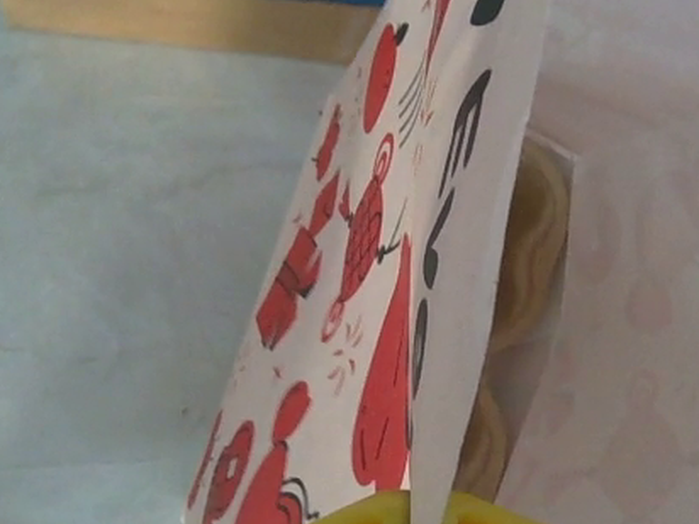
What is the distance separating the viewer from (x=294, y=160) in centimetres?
39.8

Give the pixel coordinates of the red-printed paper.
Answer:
(391, 258)

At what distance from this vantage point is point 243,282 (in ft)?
1.195

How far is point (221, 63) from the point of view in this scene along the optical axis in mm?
408

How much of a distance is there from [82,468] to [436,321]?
11.72 inches

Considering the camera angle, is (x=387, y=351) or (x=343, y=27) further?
(x=343, y=27)

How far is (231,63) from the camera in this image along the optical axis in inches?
16.17

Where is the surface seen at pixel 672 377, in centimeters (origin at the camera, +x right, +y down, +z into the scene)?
(10.7, 3.8, 21.1)

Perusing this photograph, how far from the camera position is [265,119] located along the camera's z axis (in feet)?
1.324

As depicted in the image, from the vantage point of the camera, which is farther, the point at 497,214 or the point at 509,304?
the point at 509,304

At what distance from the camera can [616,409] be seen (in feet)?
0.723

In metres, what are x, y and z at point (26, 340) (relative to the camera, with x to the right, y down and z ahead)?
(-0.151, 0.037, 0.327)

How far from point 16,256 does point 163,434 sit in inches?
4.45

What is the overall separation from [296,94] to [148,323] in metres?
0.166

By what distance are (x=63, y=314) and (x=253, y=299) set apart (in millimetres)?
91

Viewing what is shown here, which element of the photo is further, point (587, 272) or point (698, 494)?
point (587, 272)

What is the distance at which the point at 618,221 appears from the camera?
0.785 ft

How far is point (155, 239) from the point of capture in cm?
36.0
